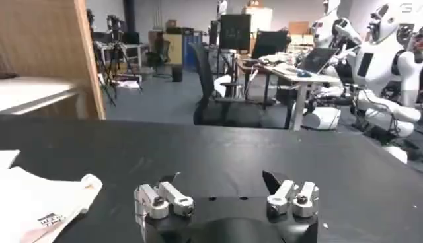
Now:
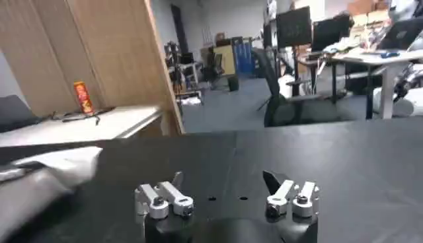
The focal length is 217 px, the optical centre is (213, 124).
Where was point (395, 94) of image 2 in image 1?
[305, 109]
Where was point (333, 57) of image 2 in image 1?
[265, 66]
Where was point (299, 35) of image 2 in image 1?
[239, 40]
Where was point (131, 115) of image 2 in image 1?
[35, 88]
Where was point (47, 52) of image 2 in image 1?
out of view
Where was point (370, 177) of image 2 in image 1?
[235, 181]
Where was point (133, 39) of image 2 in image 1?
[54, 0]
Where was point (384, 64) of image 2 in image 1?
[299, 81]
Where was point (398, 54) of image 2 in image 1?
[310, 75]
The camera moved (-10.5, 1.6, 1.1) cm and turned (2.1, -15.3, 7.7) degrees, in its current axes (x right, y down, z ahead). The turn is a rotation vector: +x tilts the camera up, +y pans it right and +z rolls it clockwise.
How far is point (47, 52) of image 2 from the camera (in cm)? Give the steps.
Match in image 1: out of view, so can't triangulate
Depth ≈ 165.1 cm
